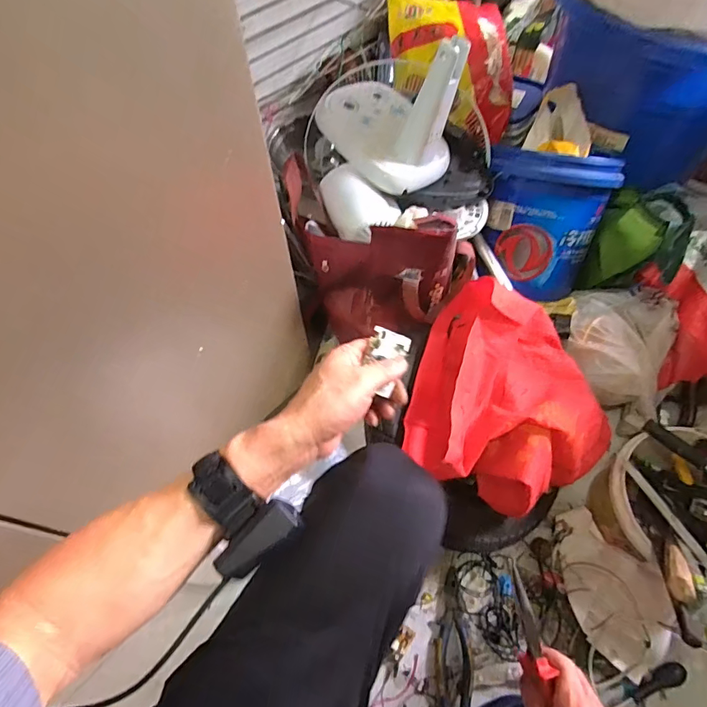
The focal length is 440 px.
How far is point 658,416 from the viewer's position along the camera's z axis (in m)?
0.857

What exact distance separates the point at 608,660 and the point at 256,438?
0.707 meters

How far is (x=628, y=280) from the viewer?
0.867m

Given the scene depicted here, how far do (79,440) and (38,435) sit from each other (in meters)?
0.059

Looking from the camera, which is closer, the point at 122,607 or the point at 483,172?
the point at 122,607

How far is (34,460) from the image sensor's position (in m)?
0.584

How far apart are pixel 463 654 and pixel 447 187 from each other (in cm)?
77.4

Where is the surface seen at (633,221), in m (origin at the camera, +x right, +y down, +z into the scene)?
(0.493, -0.232, 0.778)

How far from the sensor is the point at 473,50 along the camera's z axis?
3.201 feet

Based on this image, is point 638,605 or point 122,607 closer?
point 122,607

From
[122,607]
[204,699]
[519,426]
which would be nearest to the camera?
[122,607]

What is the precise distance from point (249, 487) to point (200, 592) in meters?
0.419

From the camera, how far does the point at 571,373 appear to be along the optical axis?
0.706 meters

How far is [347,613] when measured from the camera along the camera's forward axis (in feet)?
1.177

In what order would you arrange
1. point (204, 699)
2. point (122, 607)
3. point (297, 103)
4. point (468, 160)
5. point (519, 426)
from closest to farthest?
point (122, 607) < point (204, 699) < point (519, 426) < point (468, 160) < point (297, 103)

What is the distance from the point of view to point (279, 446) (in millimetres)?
360

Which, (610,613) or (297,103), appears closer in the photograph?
(610,613)

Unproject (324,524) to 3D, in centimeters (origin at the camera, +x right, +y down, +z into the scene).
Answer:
(-2.6, 15.2, 39.2)

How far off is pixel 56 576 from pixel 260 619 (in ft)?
0.521

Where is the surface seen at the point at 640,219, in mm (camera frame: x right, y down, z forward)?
(498, -233, 769)

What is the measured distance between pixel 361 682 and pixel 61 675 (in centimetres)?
22.3

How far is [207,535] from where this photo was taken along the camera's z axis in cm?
35.0

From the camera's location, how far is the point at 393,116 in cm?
75.6
